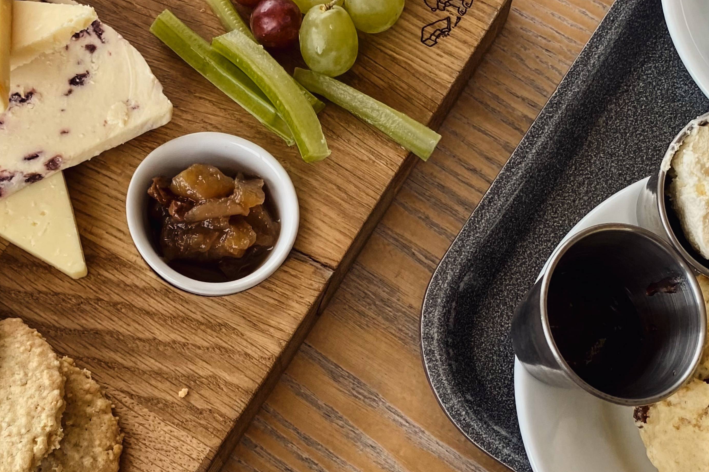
Teleop here, how wide is the white ceramic ramekin so I can set the jaws?
5.7 centimeters.
distance the white ceramic ramekin located at 225,160 and the celery stick located at 373,113
5.3 centimeters.
Grasp planning: width of the celery stick located at 373,113?
0.9 centimeters.
